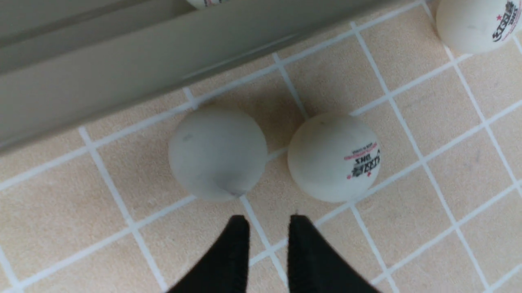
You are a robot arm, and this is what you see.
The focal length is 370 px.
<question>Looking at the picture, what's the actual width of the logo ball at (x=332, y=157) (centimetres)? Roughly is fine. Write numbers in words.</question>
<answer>four centimetres</answer>
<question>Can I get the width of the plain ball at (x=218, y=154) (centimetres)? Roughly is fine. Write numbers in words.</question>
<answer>four centimetres</answer>
